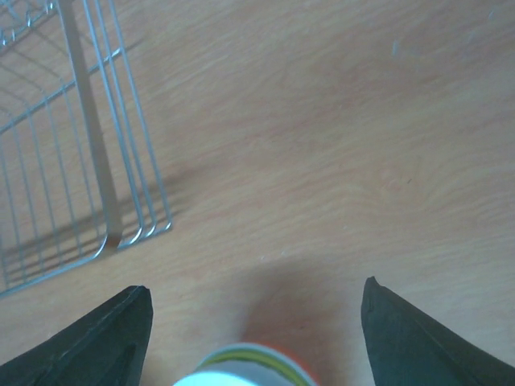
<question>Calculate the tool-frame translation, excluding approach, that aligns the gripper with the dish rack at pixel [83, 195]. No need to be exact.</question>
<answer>0.20m left, then 0.09m down</answer>
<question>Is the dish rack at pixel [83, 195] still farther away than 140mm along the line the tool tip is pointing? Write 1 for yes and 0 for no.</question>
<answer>1</answer>
